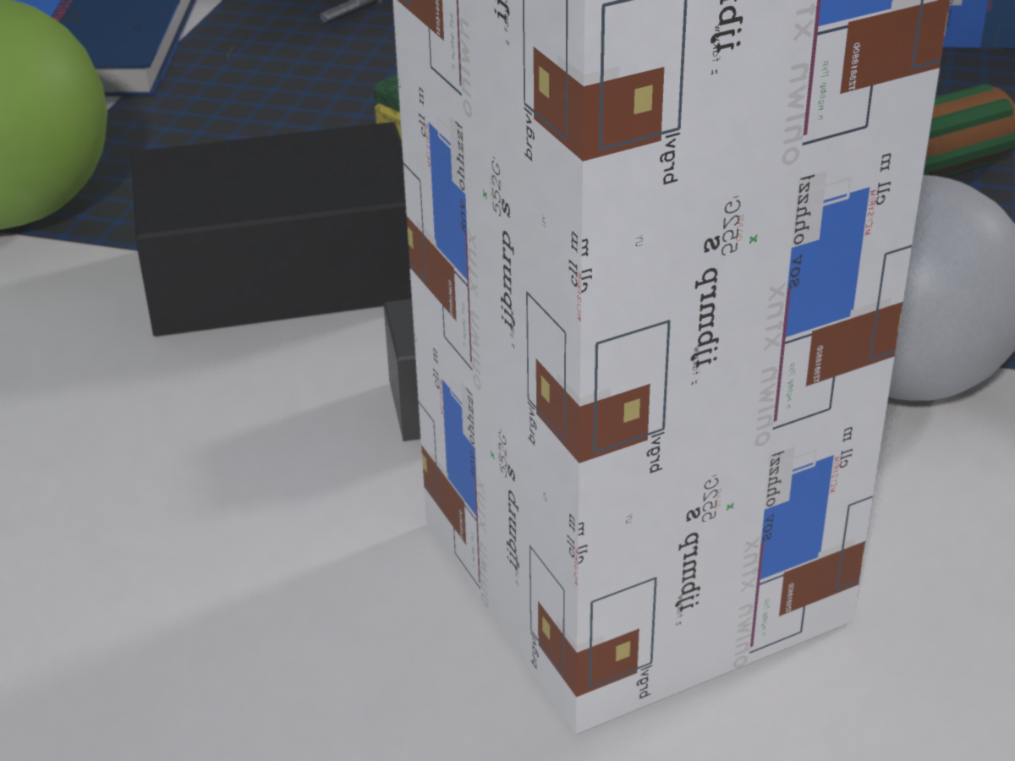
Compute the depth of the block seen at column 271, row 227 in camera coordinates.
1: 63.4 cm
2: 94.3 cm
3: 140.2 cm
4: 42.6 cm
Answer:
4: 42.6 cm
Is pixel column 703, row 364 more in the foreground than the bolt seen at column 345, row 8?
1: Yes
2: No
Answer:
1: Yes
If you measured from the camera, would pixel column 35, row 439 or pixel column 841, row 607 be closer?
1: pixel column 841, row 607
2: pixel column 35, row 439
Answer:
1: pixel column 841, row 607
